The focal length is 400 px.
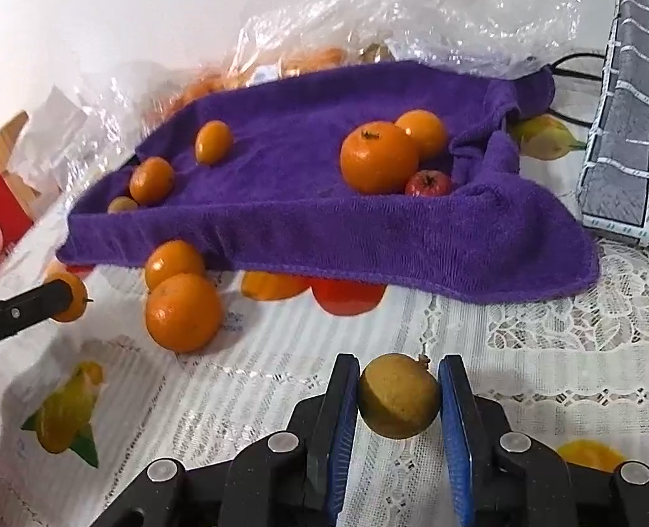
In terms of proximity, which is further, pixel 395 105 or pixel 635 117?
pixel 395 105

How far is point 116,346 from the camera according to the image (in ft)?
0.698

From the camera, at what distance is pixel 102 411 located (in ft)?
0.587

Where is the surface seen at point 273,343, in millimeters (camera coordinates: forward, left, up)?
(179, 24, -36)

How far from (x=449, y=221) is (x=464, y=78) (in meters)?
0.173

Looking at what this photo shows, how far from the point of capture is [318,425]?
87mm

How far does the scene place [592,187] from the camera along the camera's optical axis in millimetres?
150

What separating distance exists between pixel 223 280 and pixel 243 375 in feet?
0.229

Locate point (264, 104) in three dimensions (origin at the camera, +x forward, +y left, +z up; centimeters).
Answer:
(37.5, 6.4, 15.7)

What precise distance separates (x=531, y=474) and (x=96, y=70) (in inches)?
35.13

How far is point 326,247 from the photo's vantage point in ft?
0.610

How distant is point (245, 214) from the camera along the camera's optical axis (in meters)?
0.195

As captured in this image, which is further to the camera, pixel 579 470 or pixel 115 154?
pixel 115 154

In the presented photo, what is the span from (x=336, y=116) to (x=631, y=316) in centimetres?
27.3

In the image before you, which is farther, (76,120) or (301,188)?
(76,120)

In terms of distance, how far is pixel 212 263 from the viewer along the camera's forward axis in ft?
0.745

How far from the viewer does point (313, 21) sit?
1.363 feet

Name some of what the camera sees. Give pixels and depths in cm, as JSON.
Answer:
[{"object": "small red fruit", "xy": [428, 184], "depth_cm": 18.8}, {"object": "yellow-green fruit", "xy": [399, 395], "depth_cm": 10.5}]
